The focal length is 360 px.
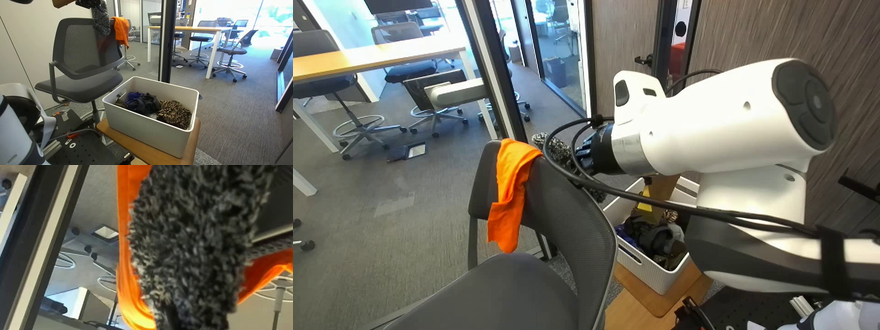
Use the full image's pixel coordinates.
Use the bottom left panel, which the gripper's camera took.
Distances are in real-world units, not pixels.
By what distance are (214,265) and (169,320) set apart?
0.033 meters

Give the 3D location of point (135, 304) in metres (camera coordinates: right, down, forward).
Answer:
(-0.009, 0.047, 0.294)

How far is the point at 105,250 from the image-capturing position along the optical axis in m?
3.489

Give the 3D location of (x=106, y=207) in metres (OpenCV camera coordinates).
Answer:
(-0.302, -0.296, 2.720)

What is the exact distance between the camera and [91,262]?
368.2 centimetres

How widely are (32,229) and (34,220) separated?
0.020 m

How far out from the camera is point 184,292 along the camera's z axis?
14.0cm

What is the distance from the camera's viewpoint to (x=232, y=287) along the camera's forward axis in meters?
0.131

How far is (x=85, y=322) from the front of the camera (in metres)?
0.807

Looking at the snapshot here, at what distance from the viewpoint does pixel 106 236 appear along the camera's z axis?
3.229m

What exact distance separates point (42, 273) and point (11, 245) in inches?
3.42

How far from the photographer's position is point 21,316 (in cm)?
67.6

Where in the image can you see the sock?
(205,216)

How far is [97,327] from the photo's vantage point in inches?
32.04

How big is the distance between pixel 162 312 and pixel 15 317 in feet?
1.939

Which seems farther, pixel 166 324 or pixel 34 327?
pixel 34 327
